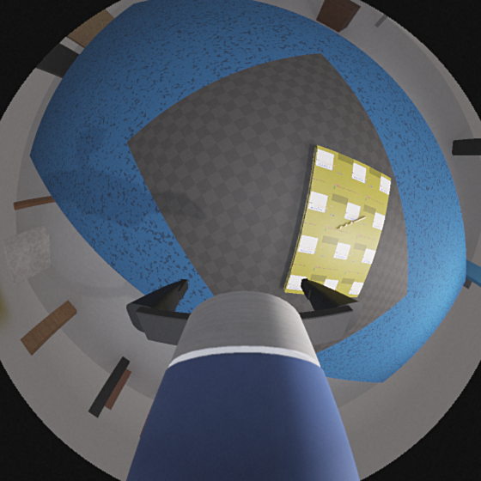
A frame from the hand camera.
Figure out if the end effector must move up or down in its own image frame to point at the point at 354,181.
up
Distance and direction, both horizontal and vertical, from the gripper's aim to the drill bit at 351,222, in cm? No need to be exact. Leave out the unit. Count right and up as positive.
(16, 4)
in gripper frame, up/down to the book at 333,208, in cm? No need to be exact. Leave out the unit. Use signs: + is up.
6
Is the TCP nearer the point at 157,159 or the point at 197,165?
point at 197,165
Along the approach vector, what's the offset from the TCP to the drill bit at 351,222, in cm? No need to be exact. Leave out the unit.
10
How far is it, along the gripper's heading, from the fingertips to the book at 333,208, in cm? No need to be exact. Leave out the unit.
10
